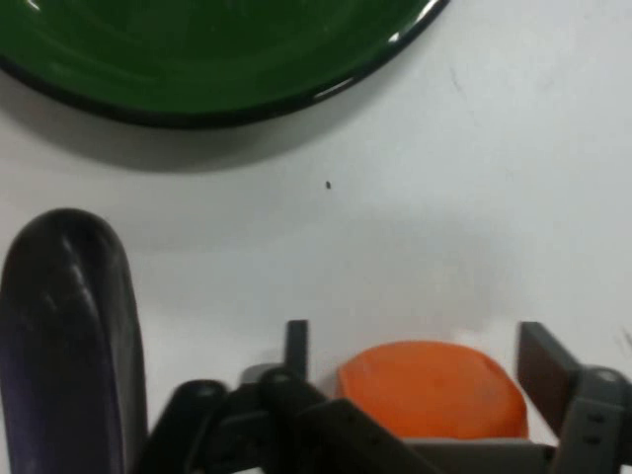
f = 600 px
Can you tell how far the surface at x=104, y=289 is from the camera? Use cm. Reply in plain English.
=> The surface at x=104, y=289 has a depth from the camera of 19.6cm.
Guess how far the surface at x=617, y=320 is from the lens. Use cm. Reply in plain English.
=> From the lens, the surface at x=617, y=320 is about 23.0cm away.
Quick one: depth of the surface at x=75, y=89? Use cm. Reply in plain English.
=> The surface at x=75, y=89 is at a depth of 20.7cm.
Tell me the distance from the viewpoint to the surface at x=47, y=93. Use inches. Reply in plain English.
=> From the viewpoint of this photo, the surface at x=47, y=93 is 8.2in away.
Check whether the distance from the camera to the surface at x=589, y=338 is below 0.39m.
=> Yep.
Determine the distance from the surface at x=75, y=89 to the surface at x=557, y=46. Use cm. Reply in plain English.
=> The estimated distance from the surface at x=557, y=46 to the surface at x=75, y=89 is 18.0cm.
